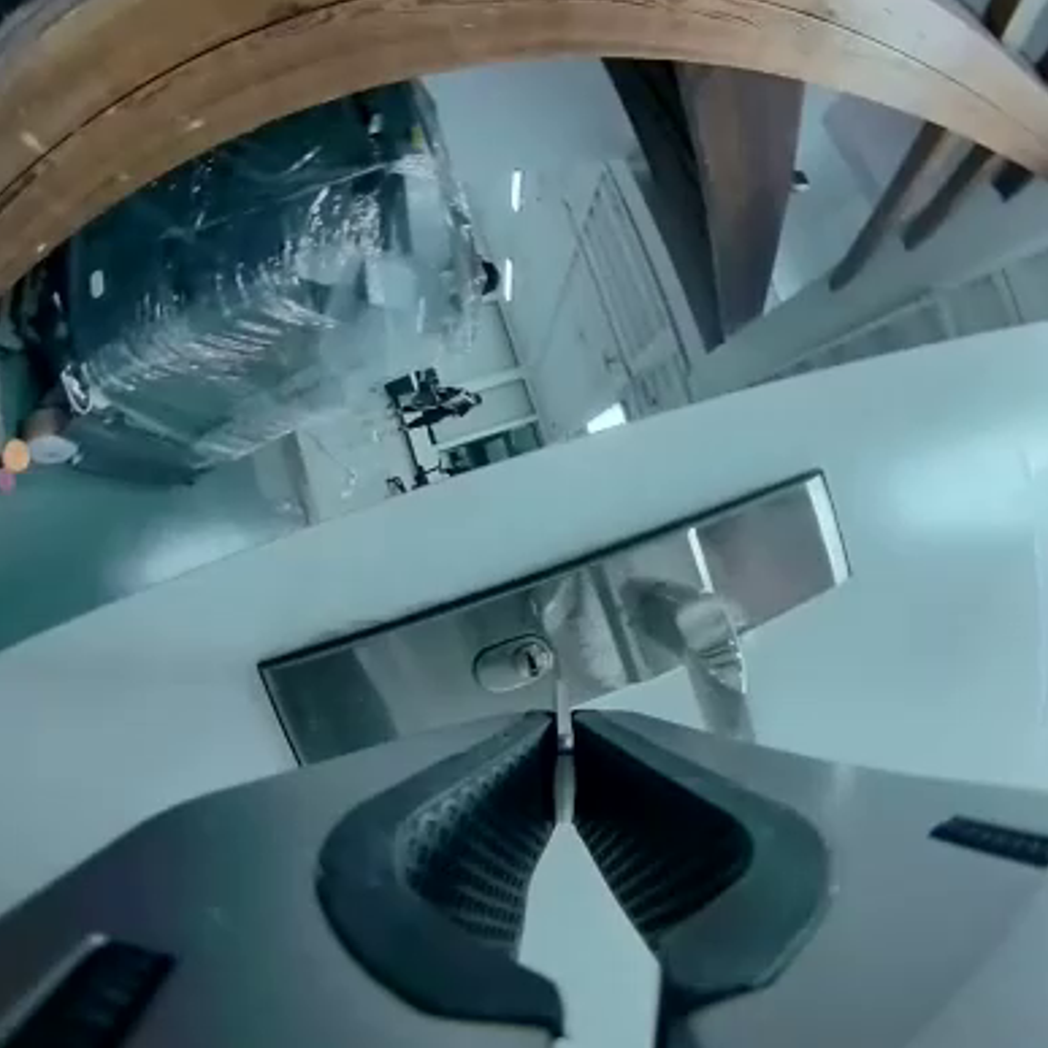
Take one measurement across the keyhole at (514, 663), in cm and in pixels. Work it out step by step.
True span ≈ 4.0 cm
Opposite edges: (474, 677), (551, 652)
Span in pixels = √((551 − 474)² + (677 − 652)²) = 81 px
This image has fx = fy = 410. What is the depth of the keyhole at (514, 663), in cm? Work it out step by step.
Depth = focal length × true span / span in pixels = 410 × 4.0 / 81 = 20.2 cm
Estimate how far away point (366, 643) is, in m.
0.184
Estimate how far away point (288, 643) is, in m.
0.182
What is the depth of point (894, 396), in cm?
24.8
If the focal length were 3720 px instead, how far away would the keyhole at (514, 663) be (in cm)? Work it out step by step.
Depth = focal length × true span / span in pixels = 3720 × 4.0 / 81 = 183.7 cm
